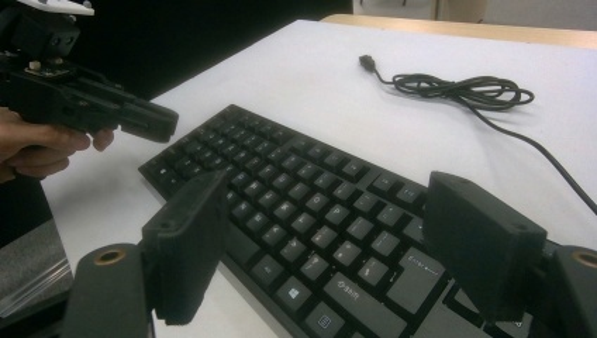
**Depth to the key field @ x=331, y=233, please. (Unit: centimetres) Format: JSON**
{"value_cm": 19.7}

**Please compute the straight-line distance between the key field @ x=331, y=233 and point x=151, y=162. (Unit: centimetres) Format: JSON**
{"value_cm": 21.0}

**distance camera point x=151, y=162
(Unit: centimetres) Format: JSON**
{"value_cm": 31.0}

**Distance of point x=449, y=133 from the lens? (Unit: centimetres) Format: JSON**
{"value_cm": 27.2}

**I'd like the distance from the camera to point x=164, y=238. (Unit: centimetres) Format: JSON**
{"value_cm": 6.5}

